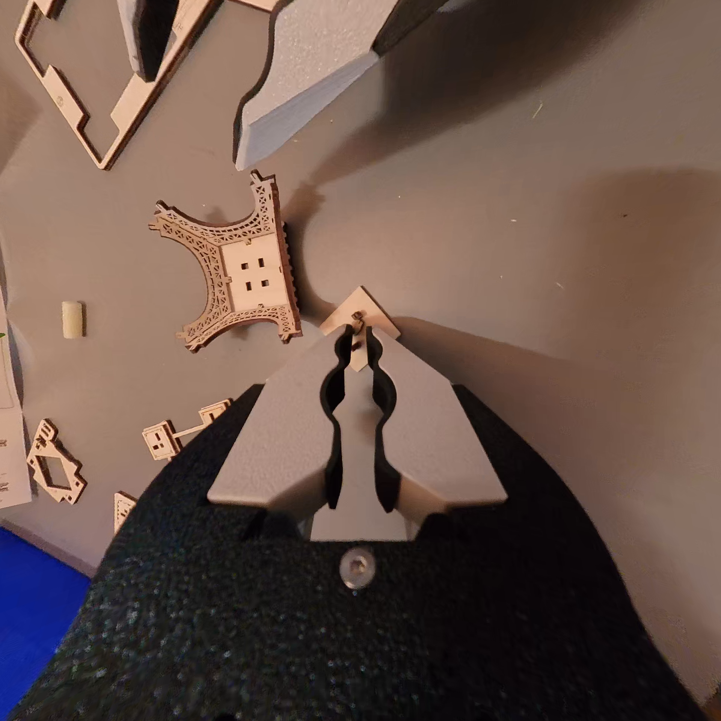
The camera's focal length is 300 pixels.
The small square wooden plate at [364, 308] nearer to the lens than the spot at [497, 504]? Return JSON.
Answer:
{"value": false}
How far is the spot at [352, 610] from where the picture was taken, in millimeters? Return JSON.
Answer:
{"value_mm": 45}
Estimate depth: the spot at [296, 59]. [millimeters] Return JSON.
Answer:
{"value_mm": 81}
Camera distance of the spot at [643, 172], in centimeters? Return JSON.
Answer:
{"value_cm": 11.2}
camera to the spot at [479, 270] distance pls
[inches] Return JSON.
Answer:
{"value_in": 5.3}
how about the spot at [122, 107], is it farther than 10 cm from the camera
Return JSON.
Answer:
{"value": true}
